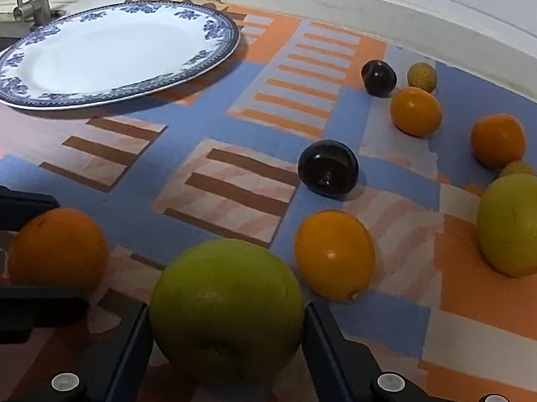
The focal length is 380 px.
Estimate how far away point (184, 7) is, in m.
0.35
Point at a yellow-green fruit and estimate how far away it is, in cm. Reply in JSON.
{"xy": [518, 225], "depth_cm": 13.2}
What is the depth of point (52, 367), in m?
0.13
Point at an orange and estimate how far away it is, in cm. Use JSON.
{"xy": [59, 248], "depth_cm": 12.8}
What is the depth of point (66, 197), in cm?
18.8
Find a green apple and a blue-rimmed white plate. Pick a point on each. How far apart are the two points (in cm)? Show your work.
Green apple: pixel (228, 302), depth ≈ 10.0 cm
Blue-rimmed white plate: pixel (110, 61), depth ≈ 28.8 cm
Difference in the image plane ≈ 17.7 cm
Depth difference = 28.8 − 10.0 = 18.8 cm
Distance = √(difference in the image plane² + depth difference²) = √(17.7² + 18.8²) = 25.8 cm
